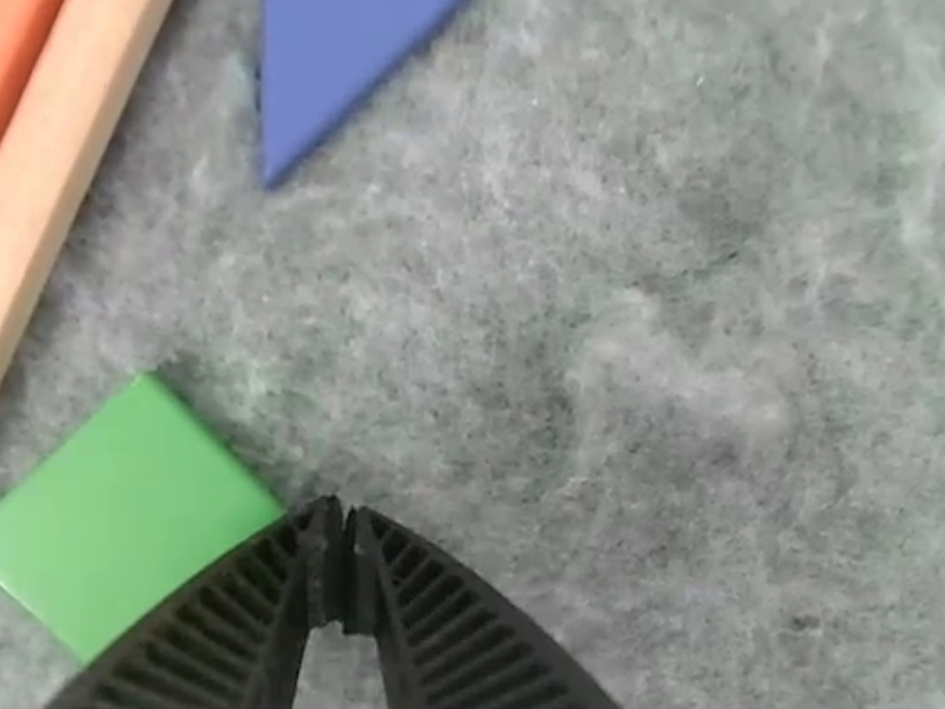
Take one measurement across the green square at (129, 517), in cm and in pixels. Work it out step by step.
Real span ~ 3.4 cm
Endpoints: (29, 610), (215, 439)
Span in pixels = sqrt((215 - 29)**2 + (610 - 439)**2) = 253 px
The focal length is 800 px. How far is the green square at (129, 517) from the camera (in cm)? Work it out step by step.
Depth = focal length * real span / span in pixels = 800 * 3.4 / 253 = 10.8 cm
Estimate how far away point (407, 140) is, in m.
0.125
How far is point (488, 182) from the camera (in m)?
0.127
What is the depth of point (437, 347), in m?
0.127
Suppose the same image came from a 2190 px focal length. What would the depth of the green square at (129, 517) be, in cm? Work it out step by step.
Depth = focal length * real span / span in pixels = 2190 * 3.4 / 253 = 29.4 cm
